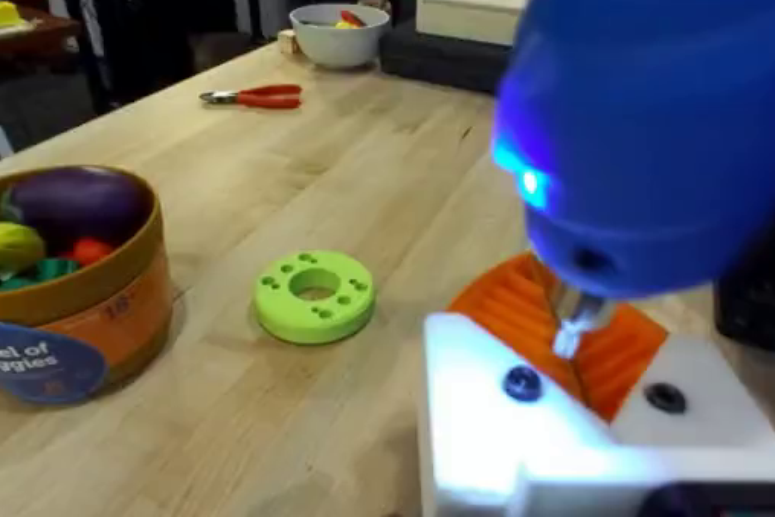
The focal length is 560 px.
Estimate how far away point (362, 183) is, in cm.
57.5
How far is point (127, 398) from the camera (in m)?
0.344
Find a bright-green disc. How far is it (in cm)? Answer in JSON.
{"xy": [313, 289], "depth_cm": 42.7}
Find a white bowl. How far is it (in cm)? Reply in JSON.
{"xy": [344, 49], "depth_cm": 81.5}
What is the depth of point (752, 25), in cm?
7.6
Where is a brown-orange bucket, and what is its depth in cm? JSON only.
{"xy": [58, 336], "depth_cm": 29.9}
